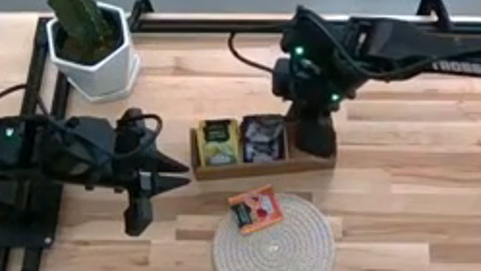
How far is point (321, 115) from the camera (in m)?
0.910
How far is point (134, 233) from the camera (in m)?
0.825
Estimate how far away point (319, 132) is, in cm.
88.5
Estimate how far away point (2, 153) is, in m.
0.749
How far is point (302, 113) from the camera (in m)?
0.922
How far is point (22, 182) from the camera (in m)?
0.929
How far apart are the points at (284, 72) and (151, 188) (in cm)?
24.6
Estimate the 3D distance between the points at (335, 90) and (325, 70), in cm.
3.0
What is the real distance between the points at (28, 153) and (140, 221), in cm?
16.4
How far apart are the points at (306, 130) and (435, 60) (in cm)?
21.8
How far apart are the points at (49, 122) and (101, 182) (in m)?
0.108
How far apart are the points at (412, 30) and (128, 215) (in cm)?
44.1
